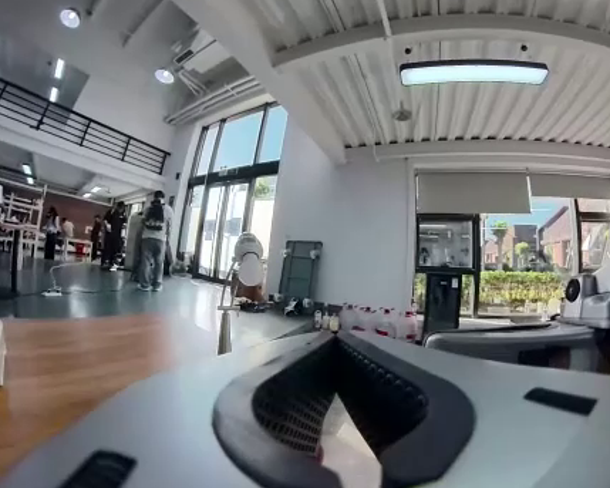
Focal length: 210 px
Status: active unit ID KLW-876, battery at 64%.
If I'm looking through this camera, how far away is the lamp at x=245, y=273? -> 1.3 feet
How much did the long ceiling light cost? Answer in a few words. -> Can't tell from the photo.
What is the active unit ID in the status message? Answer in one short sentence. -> The active unit ID is KLW-876.
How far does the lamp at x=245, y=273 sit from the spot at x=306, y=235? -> 10.2 feet
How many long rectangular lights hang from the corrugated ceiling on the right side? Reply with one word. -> One
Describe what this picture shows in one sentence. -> It shows a bright, high-ceilinged indoor space with tall windows, a balcony railing, people standing on the left, and a pale surface with a black-rimmed opening in the foreground.
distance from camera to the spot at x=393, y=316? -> 8.7 feet
